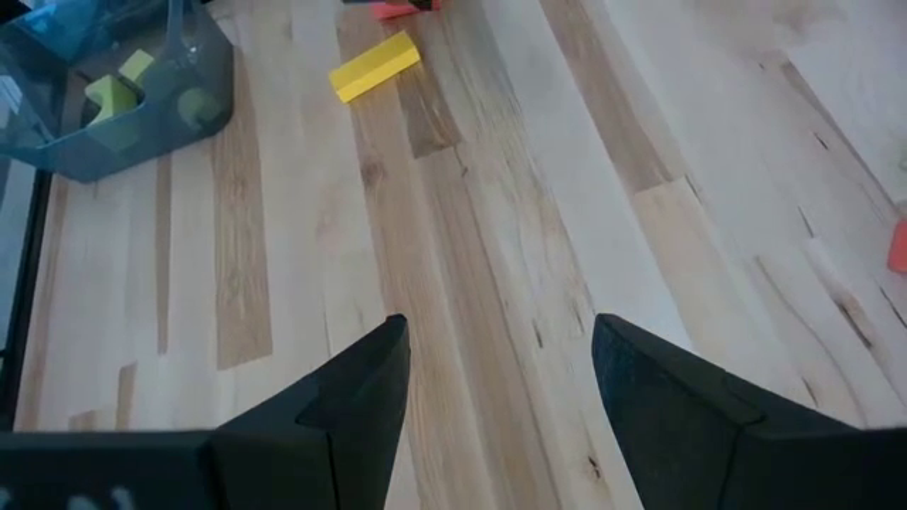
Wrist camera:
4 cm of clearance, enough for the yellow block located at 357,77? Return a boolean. True
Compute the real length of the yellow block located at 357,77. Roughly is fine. 7 cm.
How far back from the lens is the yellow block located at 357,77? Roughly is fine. 38 cm.
